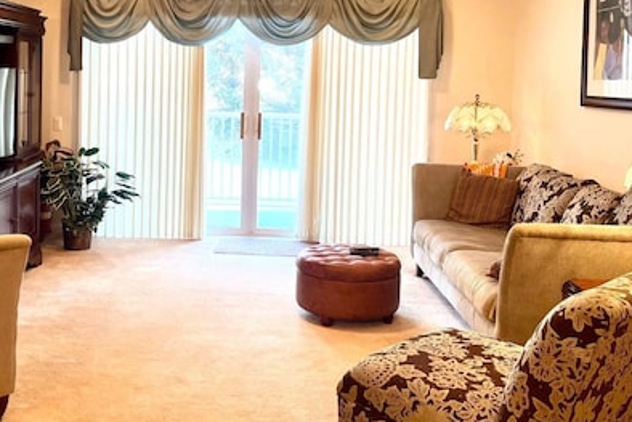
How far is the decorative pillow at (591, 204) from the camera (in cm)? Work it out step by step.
Opposite edges: (561, 222), (621, 195)
Real span ≈ 35.1 cm
Apparent span = sqrt((621 - 561)^2 + (222 - 195)^2) = 66 px
Focal length ≈ 750 px
Depth = focal length * real span / apparent span = 750 * 35.1 / 66 = 398.9 cm
